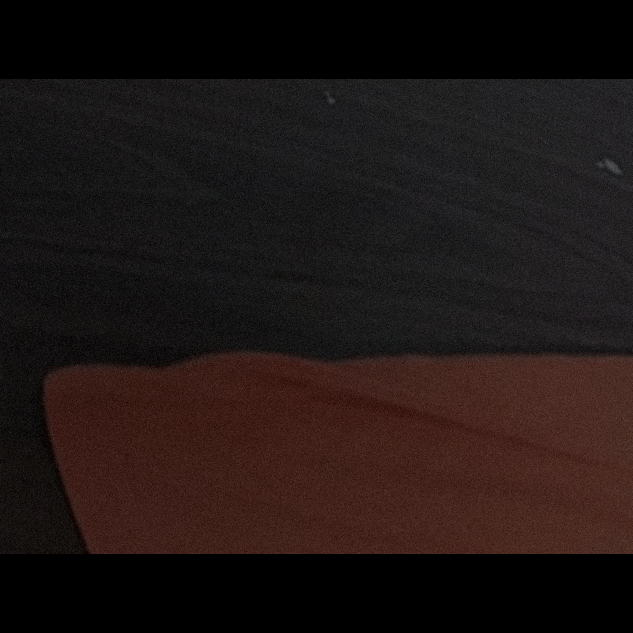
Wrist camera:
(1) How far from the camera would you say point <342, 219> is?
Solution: Approx. 247 mm
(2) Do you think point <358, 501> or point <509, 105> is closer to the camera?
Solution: Point <358, 501>
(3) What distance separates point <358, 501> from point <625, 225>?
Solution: Approx. 167 mm
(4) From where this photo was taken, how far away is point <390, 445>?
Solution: Approx. 221 mm
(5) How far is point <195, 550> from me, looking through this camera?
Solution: Approx. 195 mm
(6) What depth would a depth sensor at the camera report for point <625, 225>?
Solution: Approx. 283 mm
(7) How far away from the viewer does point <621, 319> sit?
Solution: Approx. 265 mm
